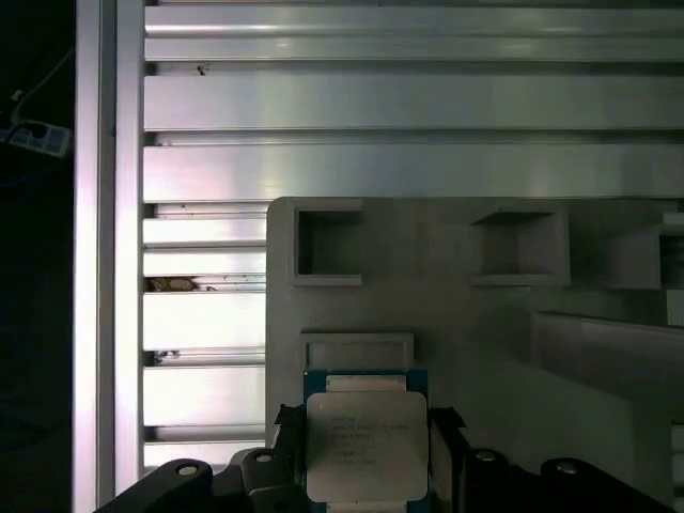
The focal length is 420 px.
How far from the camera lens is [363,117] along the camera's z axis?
0.770 feet

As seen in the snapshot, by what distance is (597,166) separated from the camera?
23.7 cm

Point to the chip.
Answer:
[368, 450]

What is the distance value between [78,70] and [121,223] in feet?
0.293

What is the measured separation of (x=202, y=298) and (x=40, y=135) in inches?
43.21

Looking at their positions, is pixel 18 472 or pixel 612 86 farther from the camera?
pixel 18 472

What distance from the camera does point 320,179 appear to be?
9.13 inches

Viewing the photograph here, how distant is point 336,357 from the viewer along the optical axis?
0.211 m

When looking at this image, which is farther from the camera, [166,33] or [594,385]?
[166,33]

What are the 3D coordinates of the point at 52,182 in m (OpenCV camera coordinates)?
(-0.710, -0.195, 1.027)

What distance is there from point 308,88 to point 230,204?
78mm

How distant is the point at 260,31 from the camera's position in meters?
0.236

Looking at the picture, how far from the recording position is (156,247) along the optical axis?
230mm

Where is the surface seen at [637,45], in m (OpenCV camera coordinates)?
(0.171, -0.125, 0.242)

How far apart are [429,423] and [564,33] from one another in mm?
232

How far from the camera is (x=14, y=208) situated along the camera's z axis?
40.13 inches

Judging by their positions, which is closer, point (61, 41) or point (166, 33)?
point (166, 33)

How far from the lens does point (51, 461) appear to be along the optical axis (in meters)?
1.012
